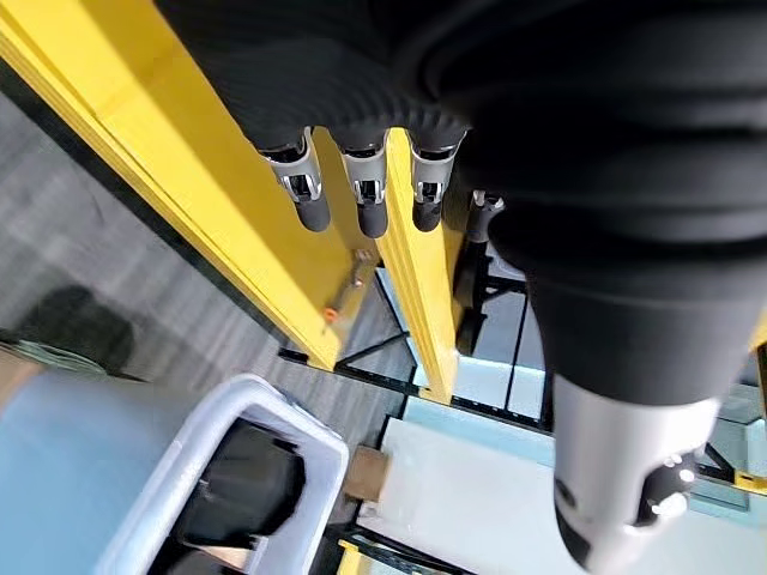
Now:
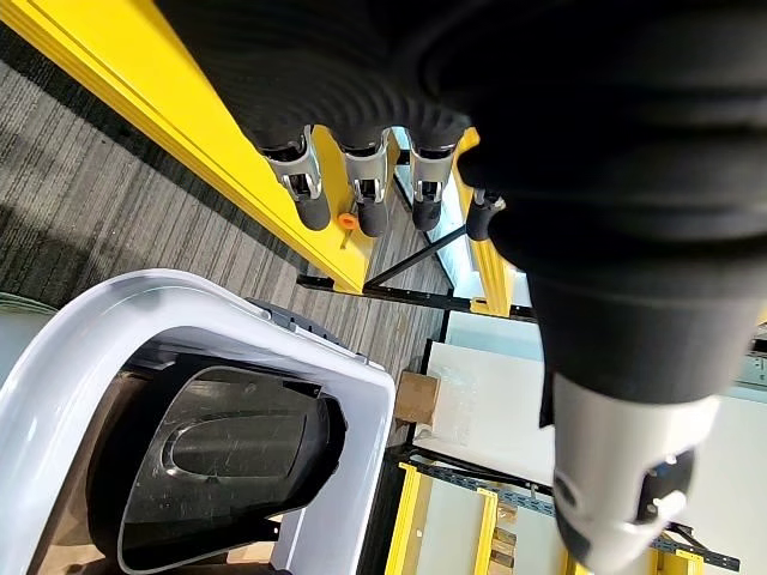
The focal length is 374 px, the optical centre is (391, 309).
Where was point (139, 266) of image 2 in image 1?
[162, 335]
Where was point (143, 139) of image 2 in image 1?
[186, 240]
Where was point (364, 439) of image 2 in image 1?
[318, 496]
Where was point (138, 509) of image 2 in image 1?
hidden
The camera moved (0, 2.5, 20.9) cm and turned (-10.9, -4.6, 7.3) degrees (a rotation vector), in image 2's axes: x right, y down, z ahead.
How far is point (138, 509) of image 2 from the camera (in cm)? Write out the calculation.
Same point in image 1: hidden, so can't triangulate
Depth ~ 27.6 cm
